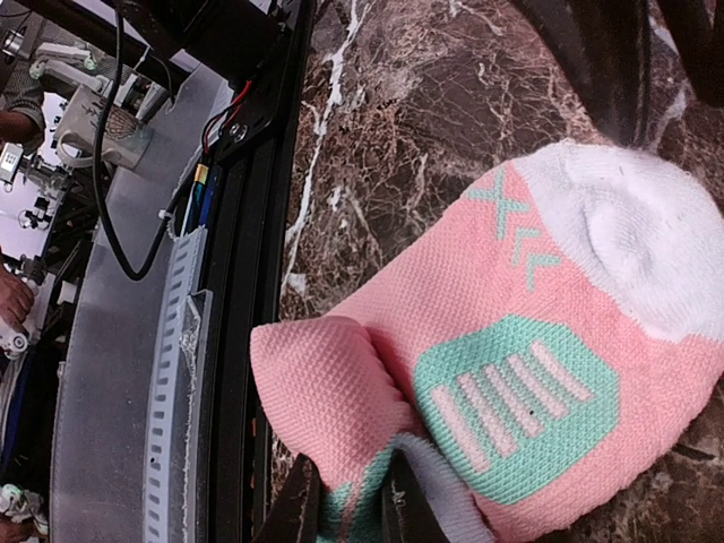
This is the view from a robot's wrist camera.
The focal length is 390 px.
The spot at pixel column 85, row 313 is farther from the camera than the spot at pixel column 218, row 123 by 171 mm.
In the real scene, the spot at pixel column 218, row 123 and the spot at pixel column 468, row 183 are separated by 212 mm, point to point.
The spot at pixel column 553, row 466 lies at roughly 62 mm from the camera.
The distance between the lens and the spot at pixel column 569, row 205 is 78 mm.
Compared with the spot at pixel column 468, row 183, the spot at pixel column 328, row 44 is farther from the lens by 108 mm.
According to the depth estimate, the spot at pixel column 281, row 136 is 230 mm from the camera.
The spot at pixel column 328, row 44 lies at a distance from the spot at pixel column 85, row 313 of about 451 mm.
